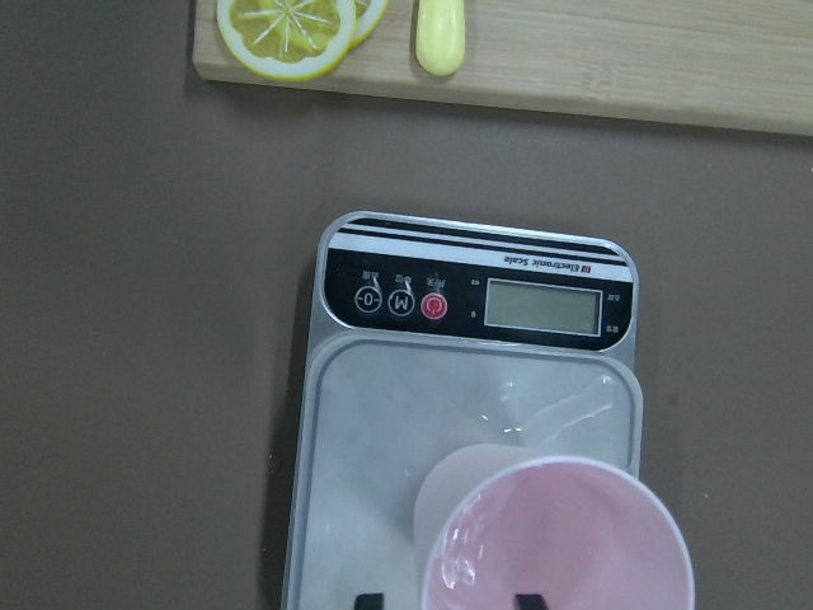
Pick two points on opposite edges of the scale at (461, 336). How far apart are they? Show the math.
True size ≈ 14.2 cm
Opposite edges: (303, 408), (639, 442)
Size in the image = √((639 − 303)² + (442 − 408)²) = 338 px
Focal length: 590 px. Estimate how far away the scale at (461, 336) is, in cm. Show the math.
Depth = focal length × true size ÷ size in the image = 590 × 14.2 ÷ 338 = 24.8 cm
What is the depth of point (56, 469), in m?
0.256
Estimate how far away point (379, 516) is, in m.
0.236
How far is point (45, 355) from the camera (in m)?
0.258
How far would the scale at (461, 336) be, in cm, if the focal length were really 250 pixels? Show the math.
Depth = focal length × true size ÷ size in the image = 250 × 14.2 ÷ 338 = 10.5 cm
